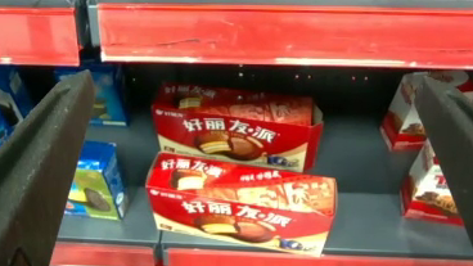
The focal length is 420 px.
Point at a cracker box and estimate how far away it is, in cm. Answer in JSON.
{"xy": [257, 207], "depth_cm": 49.2}
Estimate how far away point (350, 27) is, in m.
0.28
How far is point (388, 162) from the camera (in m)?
0.63
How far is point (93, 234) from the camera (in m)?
0.56
